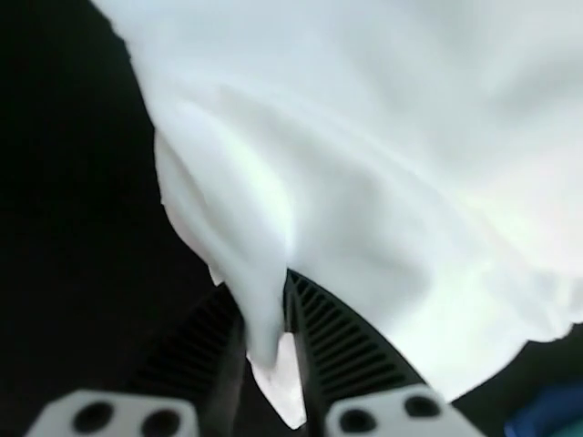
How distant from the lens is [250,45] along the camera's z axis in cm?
11.4

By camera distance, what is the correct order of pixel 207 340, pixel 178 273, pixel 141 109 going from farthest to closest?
pixel 178 273 > pixel 141 109 > pixel 207 340

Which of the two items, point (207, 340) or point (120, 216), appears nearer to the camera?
point (207, 340)

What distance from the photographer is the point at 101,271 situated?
156 mm

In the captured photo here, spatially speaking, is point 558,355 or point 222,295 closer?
point 222,295

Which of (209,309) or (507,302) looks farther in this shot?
(507,302)

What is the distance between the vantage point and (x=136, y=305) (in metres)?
0.163

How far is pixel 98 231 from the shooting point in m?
0.147

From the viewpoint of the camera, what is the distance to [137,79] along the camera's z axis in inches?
4.63

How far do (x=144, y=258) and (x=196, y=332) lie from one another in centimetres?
6.1

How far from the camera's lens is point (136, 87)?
0.120 m

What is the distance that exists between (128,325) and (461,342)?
12.9 centimetres

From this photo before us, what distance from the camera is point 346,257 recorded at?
14.0 centimetres

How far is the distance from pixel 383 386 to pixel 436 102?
0.268ft

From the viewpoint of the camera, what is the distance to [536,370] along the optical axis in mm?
160

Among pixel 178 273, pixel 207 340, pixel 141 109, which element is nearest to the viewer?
pixel 207 340

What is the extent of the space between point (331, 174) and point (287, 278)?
0.035 m

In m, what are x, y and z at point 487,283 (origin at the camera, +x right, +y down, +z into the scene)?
(0.069, 0.024, 0.143)

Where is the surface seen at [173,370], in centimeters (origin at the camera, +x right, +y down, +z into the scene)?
(-2.4, 3.4, 8.8)

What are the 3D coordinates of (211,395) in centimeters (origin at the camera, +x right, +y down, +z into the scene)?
(-1.5, 3.7, 8.4)

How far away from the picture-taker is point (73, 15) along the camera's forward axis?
11.4 cm

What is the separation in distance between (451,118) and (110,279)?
132mm
